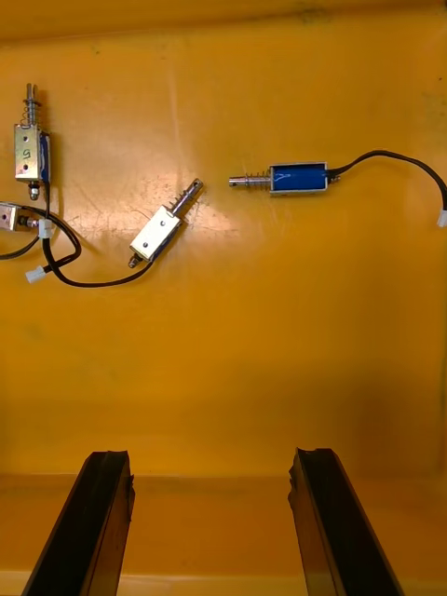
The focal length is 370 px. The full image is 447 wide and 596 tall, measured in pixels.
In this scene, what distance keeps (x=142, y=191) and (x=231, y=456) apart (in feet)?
0.56

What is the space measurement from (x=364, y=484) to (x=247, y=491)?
72mm

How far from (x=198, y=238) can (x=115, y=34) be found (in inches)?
4.77

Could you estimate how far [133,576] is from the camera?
0.18 metres

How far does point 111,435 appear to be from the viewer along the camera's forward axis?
23.5cm

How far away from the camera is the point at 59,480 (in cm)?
23.9

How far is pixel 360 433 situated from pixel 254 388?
71mm

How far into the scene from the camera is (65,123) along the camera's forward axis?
20.9 cm

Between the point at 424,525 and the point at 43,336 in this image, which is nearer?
the point at 424,525

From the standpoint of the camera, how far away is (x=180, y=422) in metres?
0.23

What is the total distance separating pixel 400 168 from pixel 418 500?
0.620 ft

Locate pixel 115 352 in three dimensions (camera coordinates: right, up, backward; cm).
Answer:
(-6.2, -3.9, -22.7)

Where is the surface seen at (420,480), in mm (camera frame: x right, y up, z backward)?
(126, -118, -221)

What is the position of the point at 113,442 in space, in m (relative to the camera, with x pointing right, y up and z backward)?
(-0.066, -0.100, -0.236)

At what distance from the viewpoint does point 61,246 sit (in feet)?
0.72

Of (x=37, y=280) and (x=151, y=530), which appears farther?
(x=37, y=280)

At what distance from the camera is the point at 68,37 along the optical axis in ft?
0.66

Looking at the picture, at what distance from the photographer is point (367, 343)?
0.21 m

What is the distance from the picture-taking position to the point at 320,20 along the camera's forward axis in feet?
0.63
